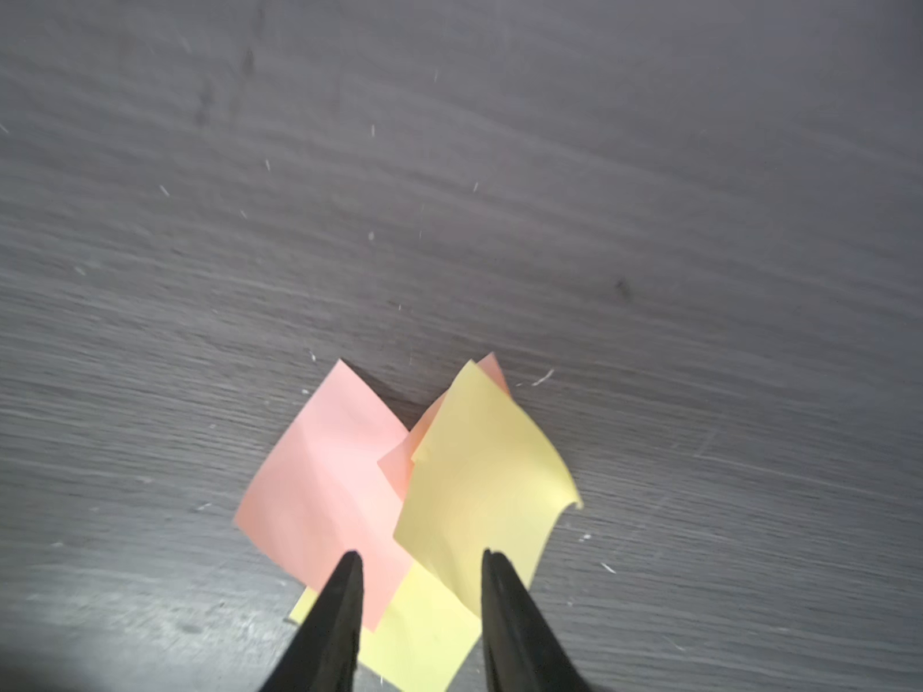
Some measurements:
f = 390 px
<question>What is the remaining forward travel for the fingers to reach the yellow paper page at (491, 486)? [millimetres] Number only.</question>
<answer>53</answer>
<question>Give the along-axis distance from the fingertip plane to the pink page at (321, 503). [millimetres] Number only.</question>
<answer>53</answer>
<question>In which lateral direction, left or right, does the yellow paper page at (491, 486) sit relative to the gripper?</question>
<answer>right</answer>
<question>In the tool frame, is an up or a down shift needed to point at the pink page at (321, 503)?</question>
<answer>down</answer>
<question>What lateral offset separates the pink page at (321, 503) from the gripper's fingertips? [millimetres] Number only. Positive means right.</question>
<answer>-45</answer>
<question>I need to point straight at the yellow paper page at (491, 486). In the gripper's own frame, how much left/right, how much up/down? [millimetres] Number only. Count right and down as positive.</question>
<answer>23, 26</answer>
